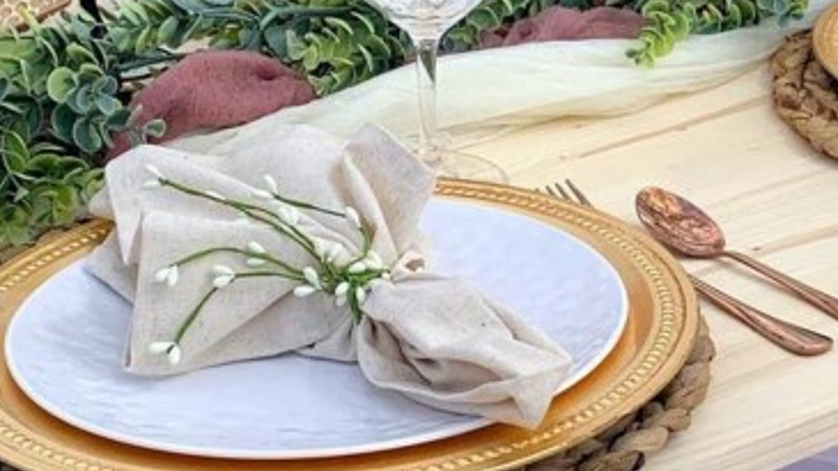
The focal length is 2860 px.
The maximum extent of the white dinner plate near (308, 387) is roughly 0.9 feet.
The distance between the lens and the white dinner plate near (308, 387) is 4.1 feet.
